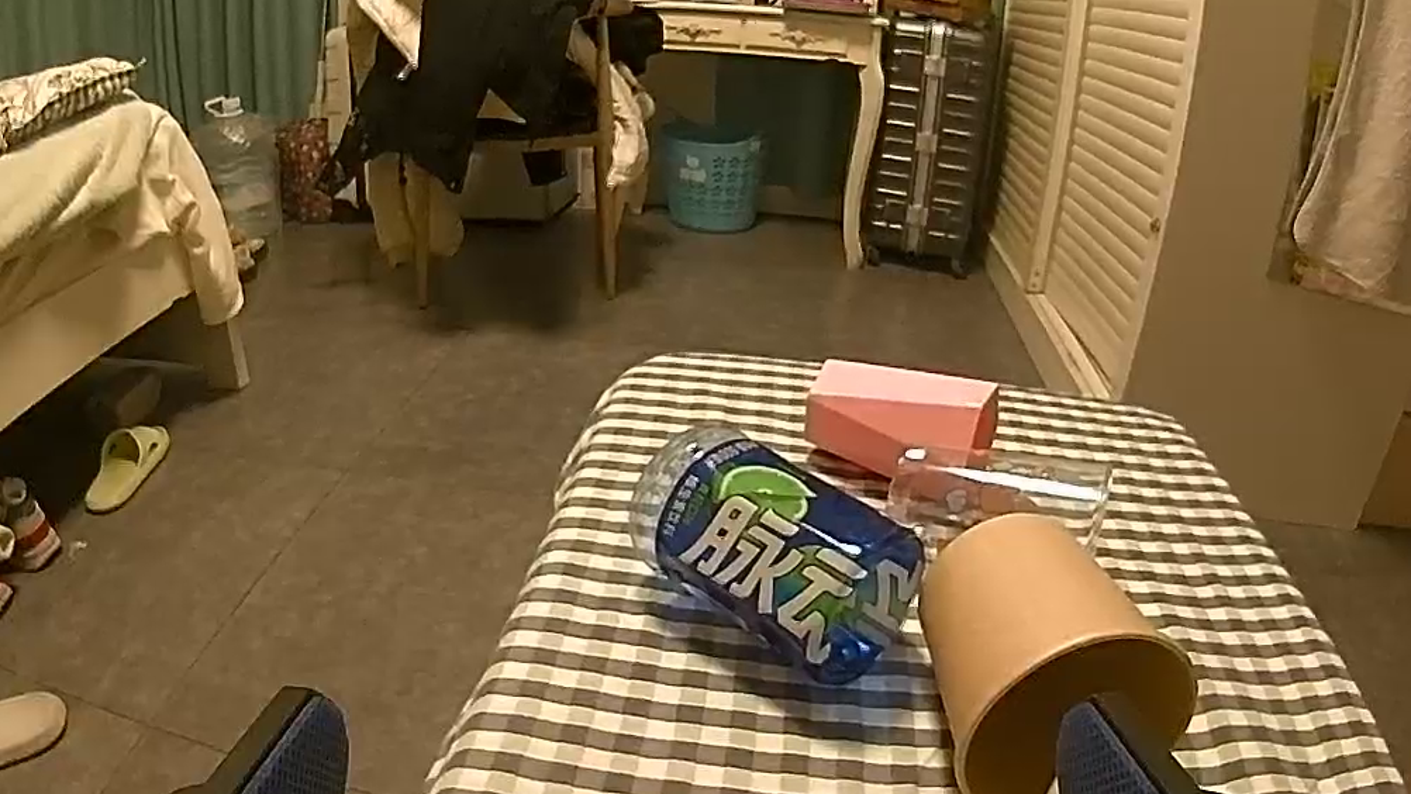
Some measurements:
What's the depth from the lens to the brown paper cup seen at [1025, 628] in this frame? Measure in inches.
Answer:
10 inches
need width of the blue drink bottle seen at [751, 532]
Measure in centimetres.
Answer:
6 centimetres
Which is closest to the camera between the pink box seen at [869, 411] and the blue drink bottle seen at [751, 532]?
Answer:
the blue drink bottle
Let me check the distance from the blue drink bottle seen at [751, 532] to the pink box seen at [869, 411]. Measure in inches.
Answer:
6 inches
